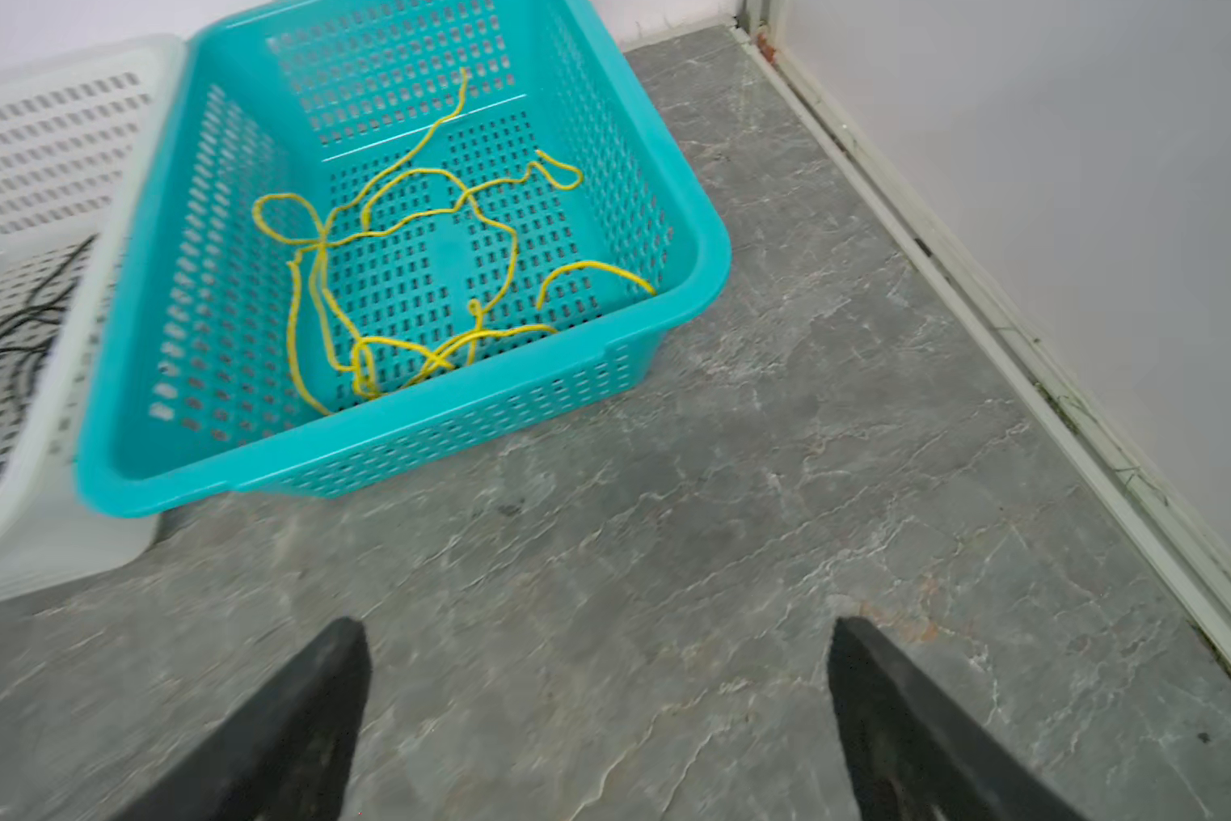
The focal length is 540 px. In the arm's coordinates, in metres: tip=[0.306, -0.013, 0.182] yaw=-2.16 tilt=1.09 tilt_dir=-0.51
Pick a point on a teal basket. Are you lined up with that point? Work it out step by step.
Teal basket: at (316, 88)
Going straight down, the gripper lands at: (654, 705)
Offset right in the image ≈ -0.225 m
Offset up in the image ≈ 0.374 m
Image right, in the arm's axes = (cos(yaw), sin(yaw)) = (cos(-2.16), sin(-2.16)) = (-0.556, -0.831)
Image up, in the arm's axes = (-sin(yaw), cos(yaw)) = (0.831, -0.556)
Move = offset right × image right + offset up × image up = -0.225 × (-0.556, -0.831) + 0.374 × (0.831, -0.556) = (0.436, -0.021) m
New position = tip + move = (0.306, -0.013) + (0.436, -0.021) = (0.742, -0.034) m
Distance to move = √(0.436² + (-0.021)²) = 0.437 m
Lined up (within 0.02 m)? 0.437 ≥ 0.02, so no
